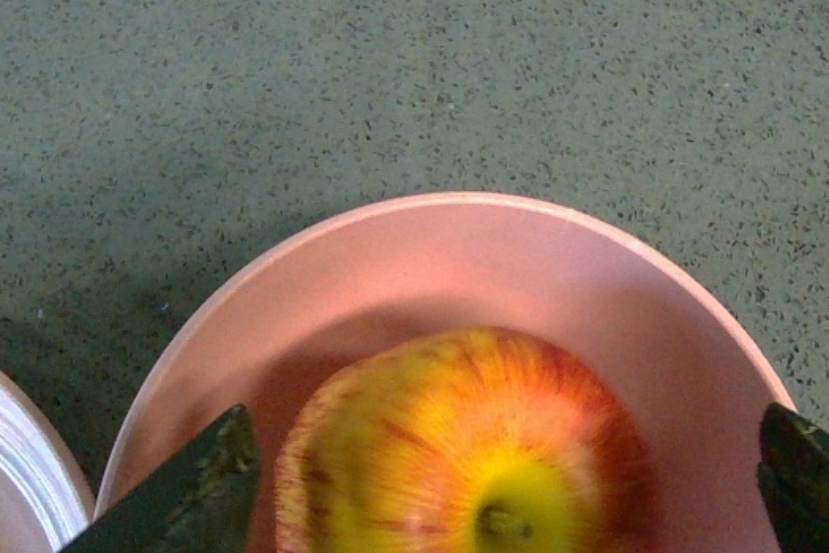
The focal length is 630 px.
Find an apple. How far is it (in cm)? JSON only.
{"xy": [465, 485], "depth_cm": 10.3}
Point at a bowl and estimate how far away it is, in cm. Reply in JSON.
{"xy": [387, 272], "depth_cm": 14.0}
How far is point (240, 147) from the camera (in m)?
0.20
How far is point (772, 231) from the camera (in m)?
0.20
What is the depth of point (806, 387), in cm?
18.1
